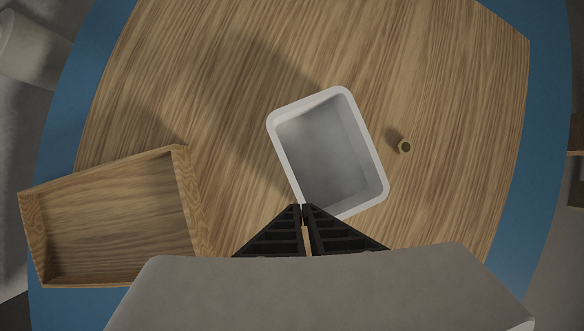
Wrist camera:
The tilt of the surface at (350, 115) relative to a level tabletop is 89 deg.
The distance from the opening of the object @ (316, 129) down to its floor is 3.6 centimeters.
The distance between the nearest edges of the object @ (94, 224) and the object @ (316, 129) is 6.5 centimeters.
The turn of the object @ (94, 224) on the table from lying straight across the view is 12 deg.
